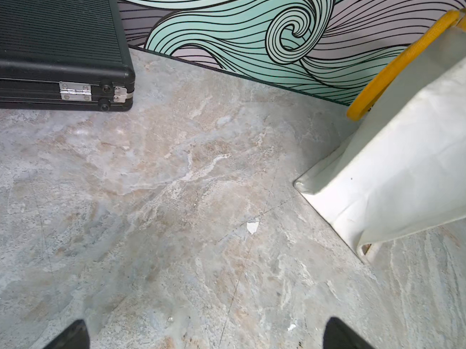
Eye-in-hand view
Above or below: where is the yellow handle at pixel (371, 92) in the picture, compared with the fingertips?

above

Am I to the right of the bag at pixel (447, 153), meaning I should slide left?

no

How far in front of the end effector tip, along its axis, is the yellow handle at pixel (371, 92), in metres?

0.265

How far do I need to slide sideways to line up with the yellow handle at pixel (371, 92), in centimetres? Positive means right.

21.2

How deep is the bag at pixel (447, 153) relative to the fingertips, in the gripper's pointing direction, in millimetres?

181

